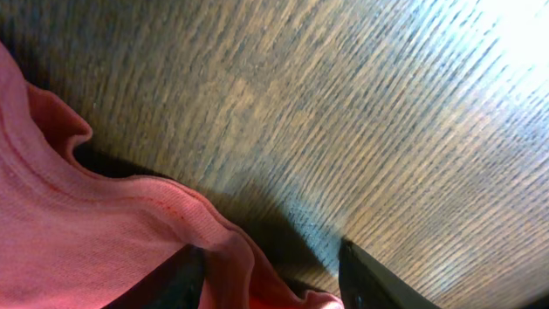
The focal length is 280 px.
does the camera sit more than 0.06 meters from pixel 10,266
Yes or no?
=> yes
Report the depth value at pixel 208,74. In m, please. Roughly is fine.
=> 0.06 meters
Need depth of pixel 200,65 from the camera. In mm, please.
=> 61 millimeters
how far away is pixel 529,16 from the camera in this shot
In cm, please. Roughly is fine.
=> 6 centimeters
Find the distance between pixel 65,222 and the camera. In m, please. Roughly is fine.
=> 0.08 meters
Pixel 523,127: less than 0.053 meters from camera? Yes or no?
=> no
